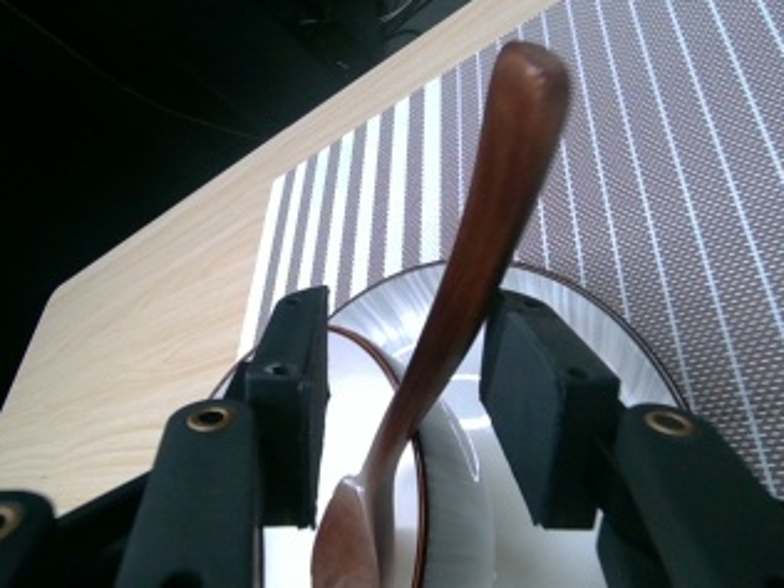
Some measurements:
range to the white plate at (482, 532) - 13.5 centimetres
